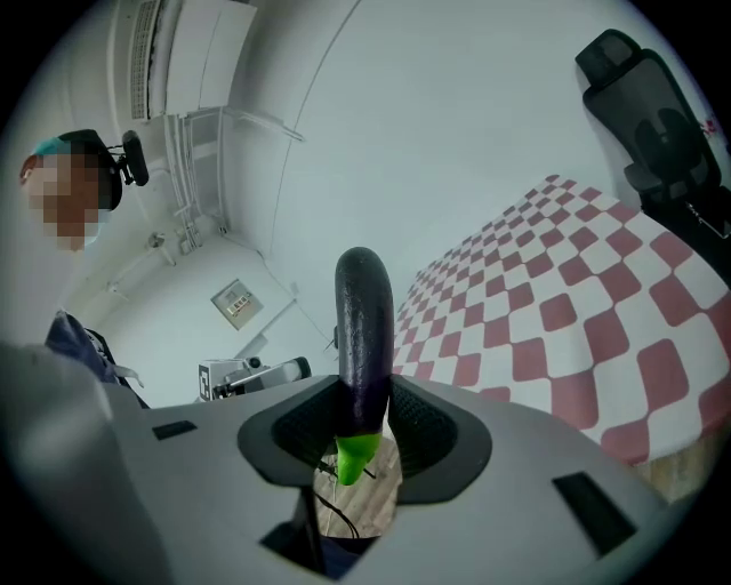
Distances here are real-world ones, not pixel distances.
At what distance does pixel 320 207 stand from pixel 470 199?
1.06 m

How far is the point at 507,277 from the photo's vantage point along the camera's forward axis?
42.1 cm

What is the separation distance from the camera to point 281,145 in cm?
103.3

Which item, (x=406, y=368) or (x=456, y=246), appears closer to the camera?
(x=406, y=368)

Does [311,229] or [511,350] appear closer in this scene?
[511,350]

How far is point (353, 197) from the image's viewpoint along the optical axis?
1.09 m

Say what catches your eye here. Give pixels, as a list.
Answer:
- table (548, 310)
- eggplant (363, 333)

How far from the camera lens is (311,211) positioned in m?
1.36

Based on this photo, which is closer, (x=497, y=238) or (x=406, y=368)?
(x=406, y=368)

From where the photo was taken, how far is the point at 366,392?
0.315 feet

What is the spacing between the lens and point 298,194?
4.248ft

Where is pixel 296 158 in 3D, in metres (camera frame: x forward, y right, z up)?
(1.068, -0.526, 1.010)

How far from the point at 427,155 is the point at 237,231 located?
2666mm

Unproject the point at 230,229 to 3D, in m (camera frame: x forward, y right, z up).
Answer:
(2.188, -2.102, 0.963)

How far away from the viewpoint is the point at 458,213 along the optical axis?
84.2 centimetres

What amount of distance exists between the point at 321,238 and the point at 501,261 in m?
1.37

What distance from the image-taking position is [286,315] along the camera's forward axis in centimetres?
222.0

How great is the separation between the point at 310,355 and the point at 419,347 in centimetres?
202.1
